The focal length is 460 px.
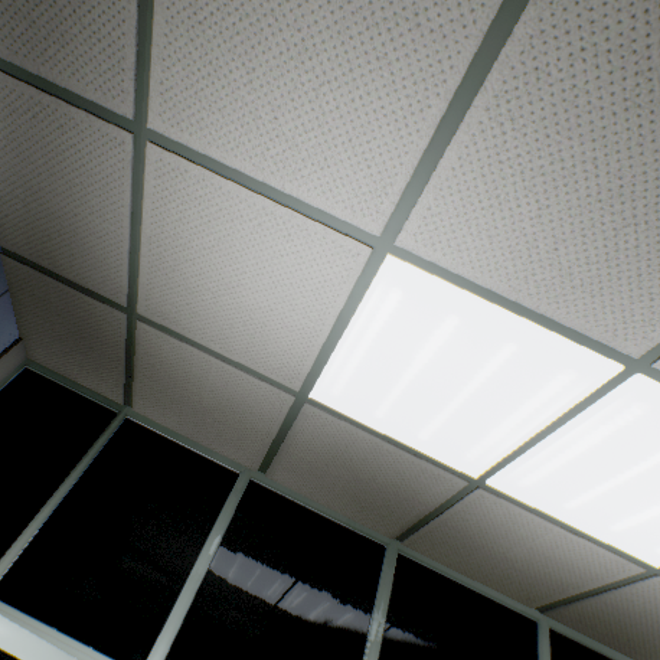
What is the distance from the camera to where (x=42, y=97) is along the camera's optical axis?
1.71 m

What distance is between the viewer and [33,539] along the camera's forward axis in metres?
2.32

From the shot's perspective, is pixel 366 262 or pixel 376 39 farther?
pixel 366 262

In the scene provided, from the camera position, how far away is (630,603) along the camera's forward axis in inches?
106

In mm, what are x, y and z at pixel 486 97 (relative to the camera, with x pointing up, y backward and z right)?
(642, -1349, 425)

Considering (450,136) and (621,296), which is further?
(621,296)

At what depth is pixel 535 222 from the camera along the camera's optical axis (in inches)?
60.1

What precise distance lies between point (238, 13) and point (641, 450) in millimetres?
2180

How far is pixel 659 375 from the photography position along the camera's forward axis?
1.76 m

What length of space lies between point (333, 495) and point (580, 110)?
7.80ft

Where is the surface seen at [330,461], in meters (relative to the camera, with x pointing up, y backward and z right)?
(-0.78, -2.69, -0.01)

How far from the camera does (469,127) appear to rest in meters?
1.41

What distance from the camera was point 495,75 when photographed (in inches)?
51.7

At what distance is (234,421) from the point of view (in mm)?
2717

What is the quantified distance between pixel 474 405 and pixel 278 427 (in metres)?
1.10

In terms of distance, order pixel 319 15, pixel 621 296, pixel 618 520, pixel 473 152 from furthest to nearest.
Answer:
1. pixel 618 520
2. pixel 621 296
3. pixel 473 152
4. pixel 319 15

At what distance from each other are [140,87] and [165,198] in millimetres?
401

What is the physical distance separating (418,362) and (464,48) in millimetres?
1150

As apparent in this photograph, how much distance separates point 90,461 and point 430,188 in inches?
96.8

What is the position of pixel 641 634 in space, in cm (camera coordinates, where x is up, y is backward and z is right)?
(-183, -288, 185)

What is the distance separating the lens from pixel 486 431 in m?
2.17

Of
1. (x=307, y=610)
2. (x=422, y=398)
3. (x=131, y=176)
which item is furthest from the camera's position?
(x=307, y=610)

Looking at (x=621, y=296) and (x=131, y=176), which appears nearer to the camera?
(x=621, y=296)
